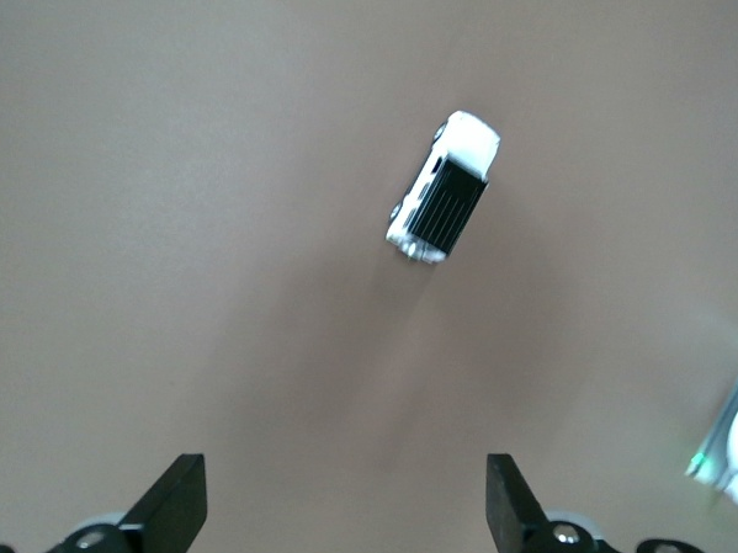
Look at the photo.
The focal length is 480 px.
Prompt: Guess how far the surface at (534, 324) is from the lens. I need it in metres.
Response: 0.464m

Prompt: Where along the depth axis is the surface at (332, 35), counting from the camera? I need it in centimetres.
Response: 39.2cm

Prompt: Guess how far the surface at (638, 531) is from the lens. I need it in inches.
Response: 20.5in

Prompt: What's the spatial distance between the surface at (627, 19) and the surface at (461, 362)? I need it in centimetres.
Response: 36.5cm

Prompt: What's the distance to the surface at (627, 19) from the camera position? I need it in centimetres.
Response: 45.1cm

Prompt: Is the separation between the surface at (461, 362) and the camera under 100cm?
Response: yes

